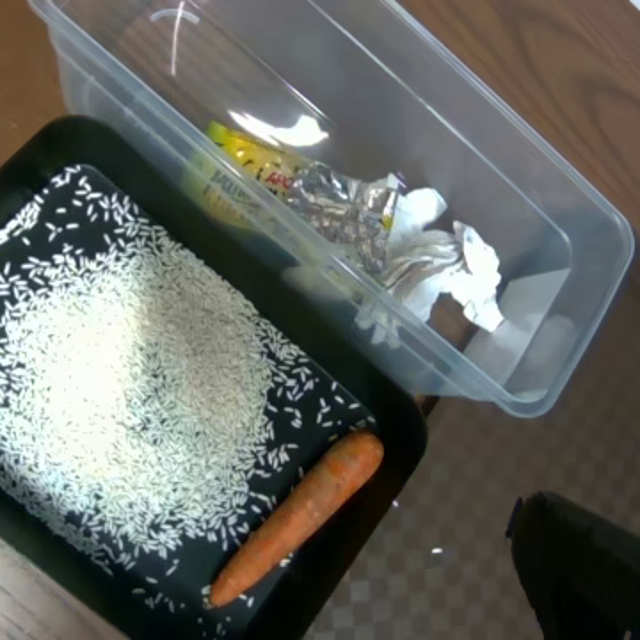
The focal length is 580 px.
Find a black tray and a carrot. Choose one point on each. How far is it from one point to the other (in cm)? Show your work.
Black tray: pixel (75, 141), depth ~ 32.1 cm
Carrot: pixel (344, 470), depth ~ 32.1 cm
Difference across the image ~ 23.6 cm
Depth difference = 32.1 - 32.1 = 0.0 cm
Distance = sqrt(difference across the image**2 + depth difference**2) = sqrt(23.6**2 + 0.0**2) = 23.6 cm
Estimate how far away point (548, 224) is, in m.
0.337
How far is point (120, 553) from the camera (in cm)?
30.9
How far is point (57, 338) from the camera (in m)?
0.318
